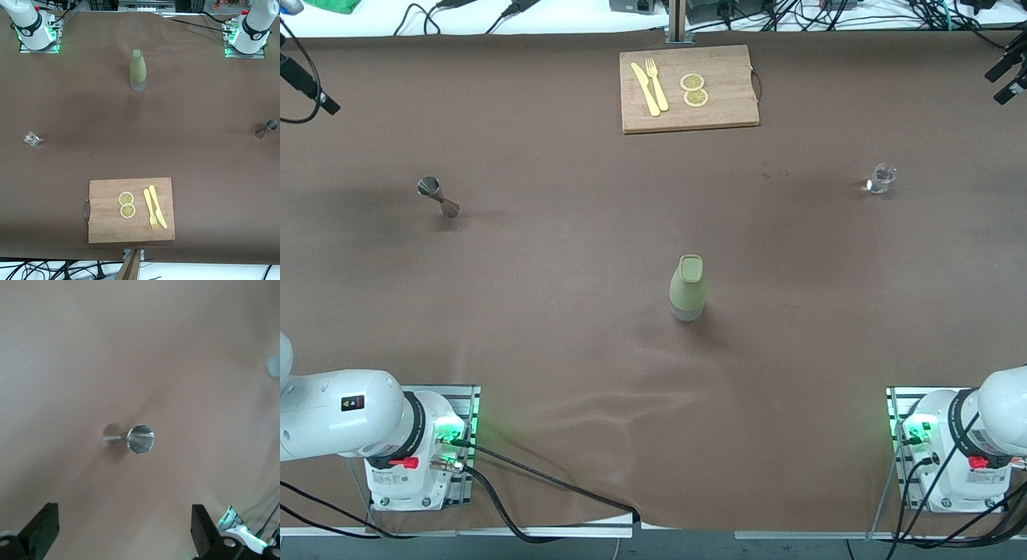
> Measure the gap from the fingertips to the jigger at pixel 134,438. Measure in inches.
8.4 inches.
